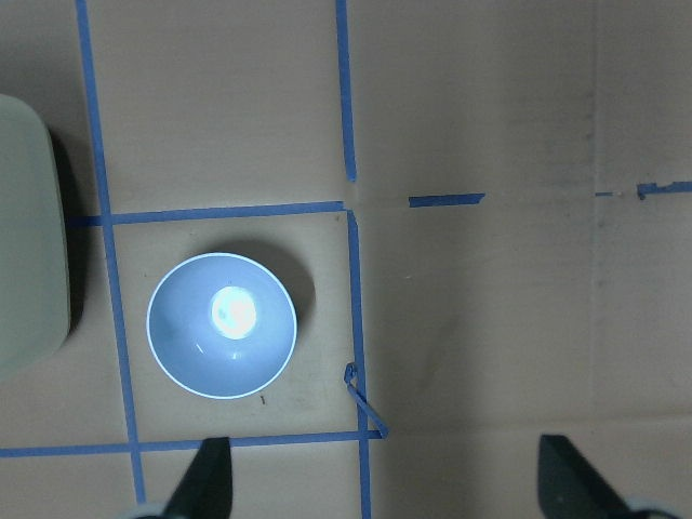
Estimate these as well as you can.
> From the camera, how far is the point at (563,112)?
around 476 mm
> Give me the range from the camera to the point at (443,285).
around 501 mm
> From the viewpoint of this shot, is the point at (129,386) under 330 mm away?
no
